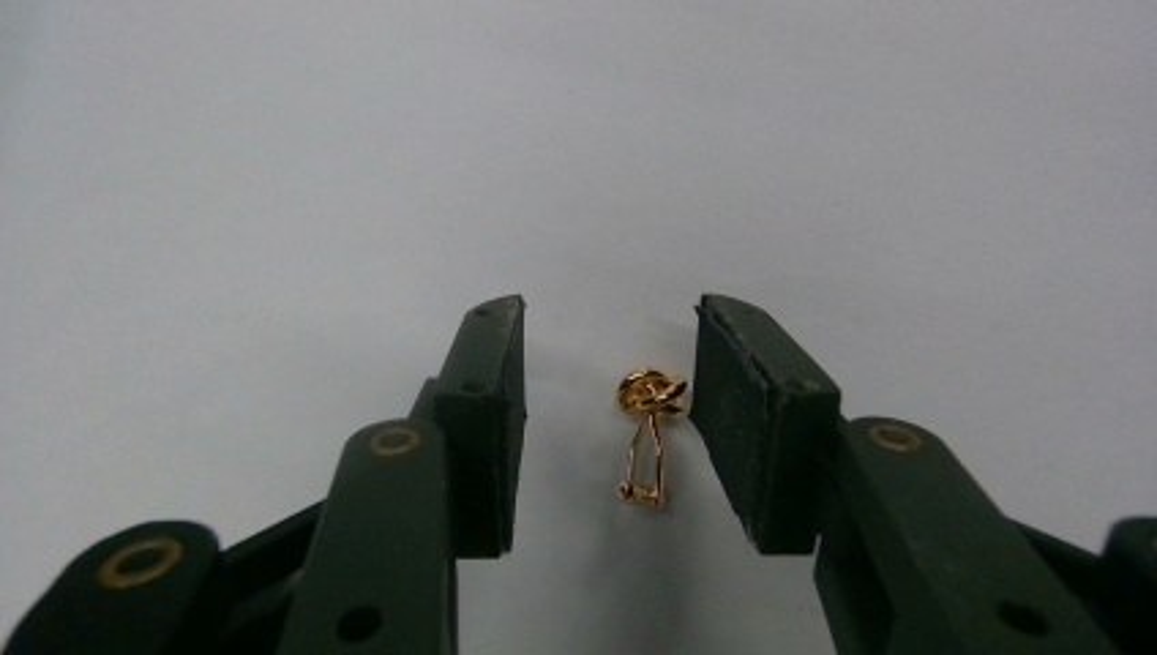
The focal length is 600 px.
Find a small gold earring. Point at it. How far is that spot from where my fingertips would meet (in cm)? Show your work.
Where the fingertips would meet: pixel (624, 361), depth ≈ 11.2 cm
Small gold earring: pixel (653, 388), depth ≈ 11.2 cm
Forward = object depth − fingertip depth = 11.2 − 11.2 = 0.0 cm
Right of the fingertips ≈ 0.6 cm
Down from the fingertips ≈ 0.5 cm
Total distance = √(forward² + right² + down²) = √(0.0² + 0.6² + 0.5²) = 0.8 cm
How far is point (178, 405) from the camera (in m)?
0.132
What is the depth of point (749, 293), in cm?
11.8
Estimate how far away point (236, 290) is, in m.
0.135
